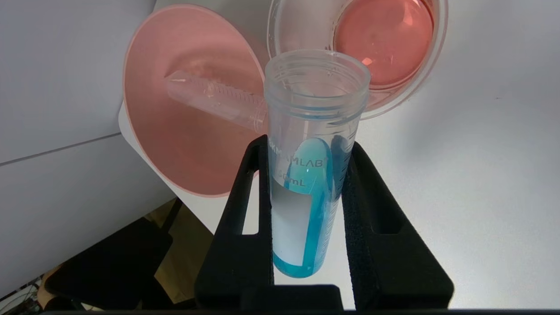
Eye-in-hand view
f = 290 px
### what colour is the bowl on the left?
pink

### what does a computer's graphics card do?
it processes and renders the images that show up on the screen.

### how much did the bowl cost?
can't tell from the photo

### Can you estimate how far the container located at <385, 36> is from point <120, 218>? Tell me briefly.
Roughly 24.9 inches in a straight line.

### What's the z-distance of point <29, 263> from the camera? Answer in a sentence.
Point <29, 263> sits about 18.4 inches away.

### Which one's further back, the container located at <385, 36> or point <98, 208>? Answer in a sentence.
I think point <98, 208>.

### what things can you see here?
a clear plastic tube held in a black gripper, a bowl with another clear tube in it, and a round clear container, all on a white surface.

